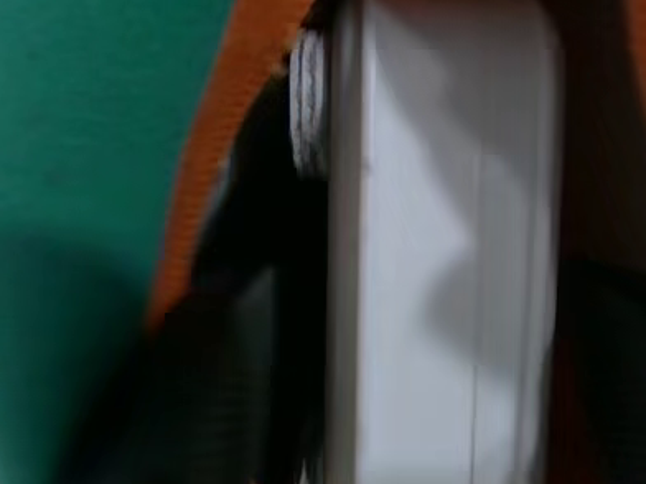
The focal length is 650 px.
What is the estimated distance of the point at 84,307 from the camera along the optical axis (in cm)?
7.0

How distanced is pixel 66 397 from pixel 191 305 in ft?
0.05

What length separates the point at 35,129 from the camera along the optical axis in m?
0.07

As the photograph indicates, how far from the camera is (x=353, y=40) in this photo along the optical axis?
7.8cm

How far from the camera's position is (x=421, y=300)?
0.07 meters

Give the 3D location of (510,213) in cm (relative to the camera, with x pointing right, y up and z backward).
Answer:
(2.2, 0.3, -7.4)

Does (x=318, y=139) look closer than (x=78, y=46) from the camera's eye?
No

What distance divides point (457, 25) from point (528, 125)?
14 mm

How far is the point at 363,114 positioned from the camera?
0.07 metres

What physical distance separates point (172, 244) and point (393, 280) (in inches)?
0.98

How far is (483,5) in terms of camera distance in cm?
7.6

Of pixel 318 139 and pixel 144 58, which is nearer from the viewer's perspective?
pixel 144 58

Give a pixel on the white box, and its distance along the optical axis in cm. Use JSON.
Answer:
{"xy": [442, 167], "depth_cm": 7.3}

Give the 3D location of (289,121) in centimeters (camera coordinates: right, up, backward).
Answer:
(-0.4, 1.6, -8.9)

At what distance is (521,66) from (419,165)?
0.055 ft

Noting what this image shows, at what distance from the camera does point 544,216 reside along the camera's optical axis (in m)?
0.07

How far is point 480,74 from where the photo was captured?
73 mm
